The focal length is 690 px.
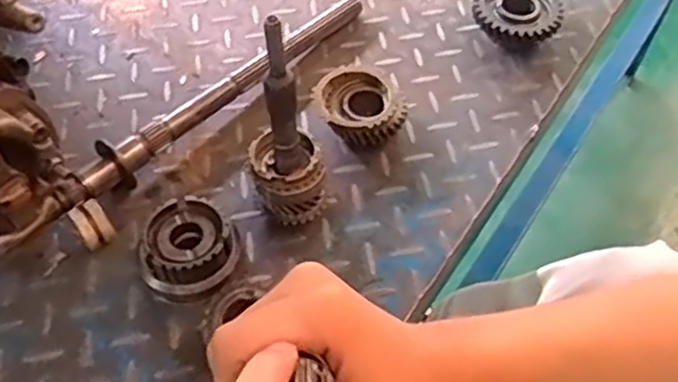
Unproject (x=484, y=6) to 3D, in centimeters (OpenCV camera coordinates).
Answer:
(13.1, -16.5, 60.9)

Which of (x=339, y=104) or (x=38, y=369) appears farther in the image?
(x=339, y=104)

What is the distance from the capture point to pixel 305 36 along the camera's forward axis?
61.9 cm

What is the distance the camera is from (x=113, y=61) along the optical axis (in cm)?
61.2

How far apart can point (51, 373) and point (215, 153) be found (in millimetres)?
201

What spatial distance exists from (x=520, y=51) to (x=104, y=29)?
38.1 cm

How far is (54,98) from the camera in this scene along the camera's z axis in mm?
585

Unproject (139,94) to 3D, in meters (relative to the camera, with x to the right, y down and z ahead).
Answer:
(-0.171, -0.083, 0.592)

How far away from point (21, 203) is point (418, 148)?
0.295m

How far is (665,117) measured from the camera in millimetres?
1454

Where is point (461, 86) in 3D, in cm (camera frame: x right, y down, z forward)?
(10.6, -9.1, 59.4)

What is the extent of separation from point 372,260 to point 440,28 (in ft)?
0.855

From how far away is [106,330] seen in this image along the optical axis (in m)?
0.459

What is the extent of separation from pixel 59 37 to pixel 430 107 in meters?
0.340

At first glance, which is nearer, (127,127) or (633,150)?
(127,127)

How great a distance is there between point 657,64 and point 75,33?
131.7 cm

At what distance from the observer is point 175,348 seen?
453mm

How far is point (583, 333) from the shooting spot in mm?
336

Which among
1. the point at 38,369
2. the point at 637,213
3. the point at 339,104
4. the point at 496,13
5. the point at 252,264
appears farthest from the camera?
the point at 637,213

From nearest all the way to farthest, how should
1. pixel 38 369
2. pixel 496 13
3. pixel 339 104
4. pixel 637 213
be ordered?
1. pixel 38 369
2. pixel 339 104
3. pixel 496 13
4. pixel 637 213

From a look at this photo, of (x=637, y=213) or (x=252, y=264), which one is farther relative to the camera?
(x=637, y=213)

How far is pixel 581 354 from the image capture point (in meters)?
0.332

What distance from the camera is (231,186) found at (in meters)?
0.533
